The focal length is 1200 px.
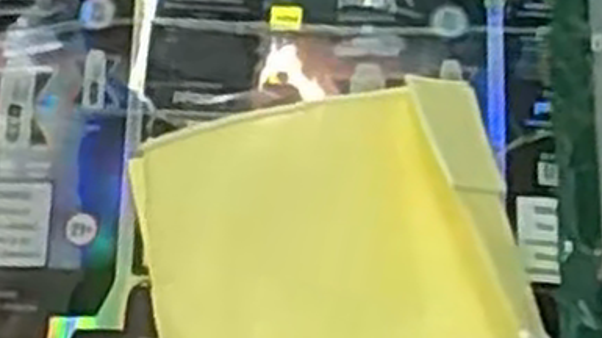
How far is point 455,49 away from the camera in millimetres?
502

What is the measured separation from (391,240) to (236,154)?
0.227 feet

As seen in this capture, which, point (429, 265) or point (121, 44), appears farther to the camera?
point (121, 44)

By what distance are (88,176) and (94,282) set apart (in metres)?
0.04

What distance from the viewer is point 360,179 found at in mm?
462

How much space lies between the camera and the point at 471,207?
1.510 ft

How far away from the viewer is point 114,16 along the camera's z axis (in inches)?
19.95

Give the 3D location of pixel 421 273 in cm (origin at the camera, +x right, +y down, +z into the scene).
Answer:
(4.5, 3.9, 45.5)

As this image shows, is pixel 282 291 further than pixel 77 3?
No

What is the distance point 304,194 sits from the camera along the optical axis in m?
0.46

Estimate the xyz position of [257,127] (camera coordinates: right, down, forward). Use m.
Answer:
(-0.017, -0.016, 0.471)

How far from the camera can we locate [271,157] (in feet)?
1.54

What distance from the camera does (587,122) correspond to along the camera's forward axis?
499 mm

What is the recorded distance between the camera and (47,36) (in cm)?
50.6

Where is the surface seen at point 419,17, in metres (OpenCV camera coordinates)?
(0.049, -0.063, 0.506)

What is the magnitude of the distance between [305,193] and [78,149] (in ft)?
0.32

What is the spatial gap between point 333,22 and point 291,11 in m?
0.02

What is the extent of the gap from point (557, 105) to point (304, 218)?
0.383ft

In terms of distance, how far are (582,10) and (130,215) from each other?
20.6 centimetres

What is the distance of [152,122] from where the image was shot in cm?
49.1
